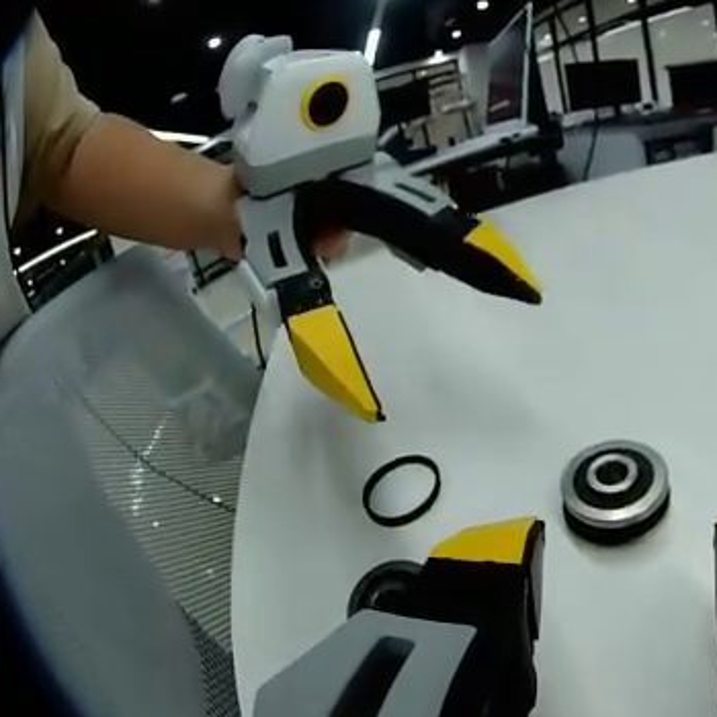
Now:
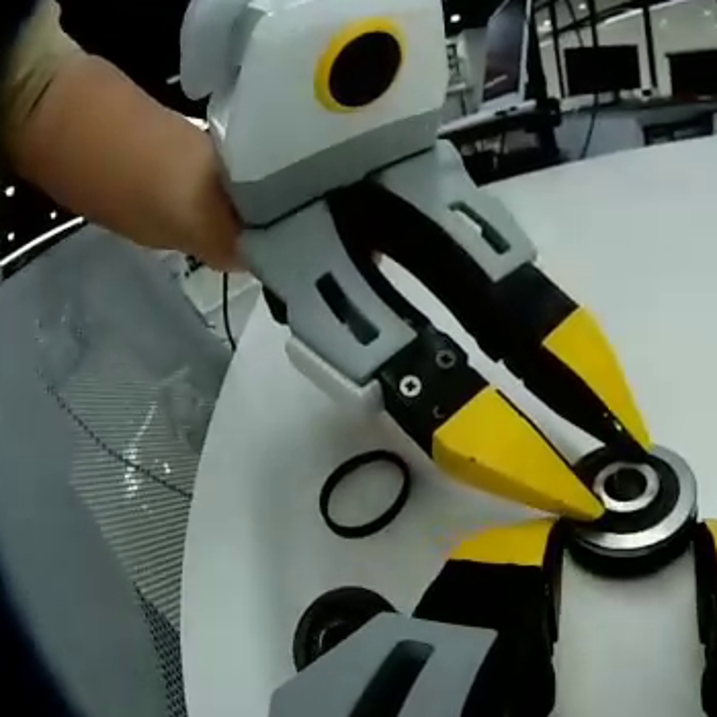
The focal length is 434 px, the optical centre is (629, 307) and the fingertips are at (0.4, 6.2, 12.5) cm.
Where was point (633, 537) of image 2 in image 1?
[618, 511]
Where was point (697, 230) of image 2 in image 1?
[688, 254]
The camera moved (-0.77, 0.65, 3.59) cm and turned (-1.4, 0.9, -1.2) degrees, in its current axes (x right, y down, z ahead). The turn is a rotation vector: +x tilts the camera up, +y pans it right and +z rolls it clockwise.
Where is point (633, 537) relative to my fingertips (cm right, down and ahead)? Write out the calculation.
Same point in image 1: (618, 511)
Lens distortion: large, but it mostly cancels out here
With the camera's turn undone = (618, 511) rotated by (1.4, -0.9, 1.2) degrees = (607, 498)
Parallax in y = 498 - 537 = -39 px
Pixels from centre = 498 - 307 = 191 px
Depth = (focal length × move down - pixels from centre × move ahead) / parallax = (434 × 0.65 - 191 × 3.59) / (-39) = (282.1 - 685.69) / (-39) = -403.59 / (-39) = 10.3 cm
Right of the camera ≈ 0.1 cm
Down from the camera ≈ 6.0 cm
From the fingertips = (right, down, depth) - fingertips = (0.1, 6.0, 10.3) - (0.4, 6.2, 12.5) = (-0.3, -0.2, -2.2) cm
Between the fingers? yes
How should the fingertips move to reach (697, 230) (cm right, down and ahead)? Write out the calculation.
Same point in image 1: (688, 254)
Lens distortion: small
With the camera's turn undone = (688, 254) rotated by (1.4, -0.9, 1.2) degrees = (682, 245)
Parallax in x = 682 - 697 = -15 px
Pixels from centre = 682 - 629 = 53 px
Depth = (focal length × move right - pixels from centre × move ahead) / parallax = (434 × (-0.77) - 53 × 3.59) / (-15) = (-334.18 - 190.27) / (-15) = -524.45 / (-15) = 35.0 cm
Right of the camera ≈ 5.6 cm
Down from the camera ≈ -6.3 cm
From the fingertips = (right, down, depth) - fingertips = (5.6, -6.3, 35.0) - (0.4, 6.2, 12.5) = (5.2, -12.5, 22.5) cm
Between the fingers? no
